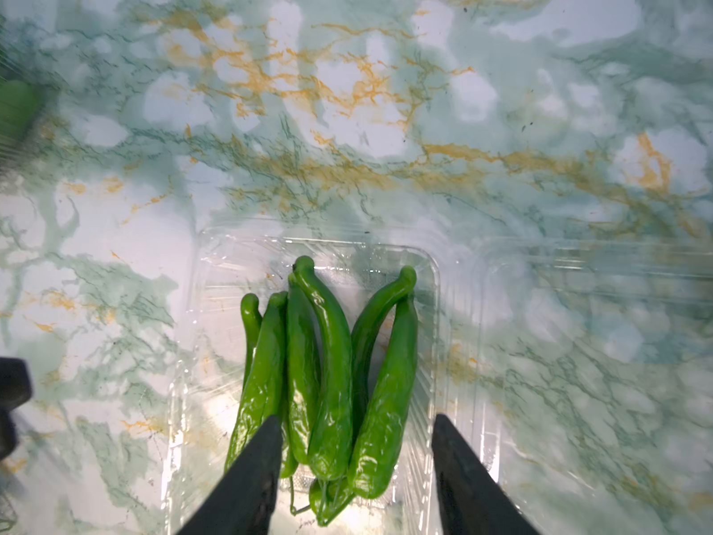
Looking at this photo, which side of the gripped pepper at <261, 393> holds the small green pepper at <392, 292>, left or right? Right.
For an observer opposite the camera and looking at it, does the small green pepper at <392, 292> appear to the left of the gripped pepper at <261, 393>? Yes.
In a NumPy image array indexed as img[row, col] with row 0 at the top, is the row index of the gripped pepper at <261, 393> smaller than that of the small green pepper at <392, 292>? No.
